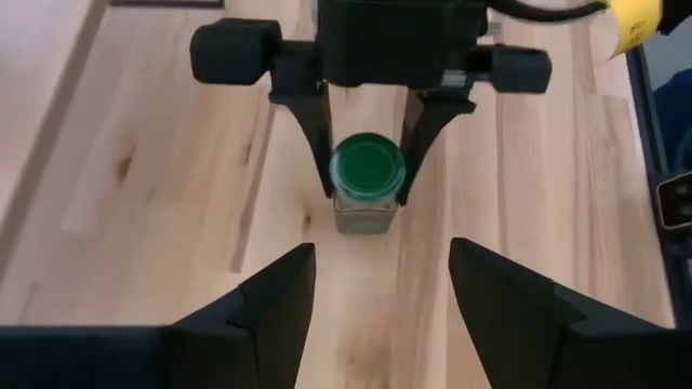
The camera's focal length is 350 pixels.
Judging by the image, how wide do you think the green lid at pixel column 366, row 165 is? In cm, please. ~4.4 cm
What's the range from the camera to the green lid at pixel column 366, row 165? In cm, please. ~20.8 cm
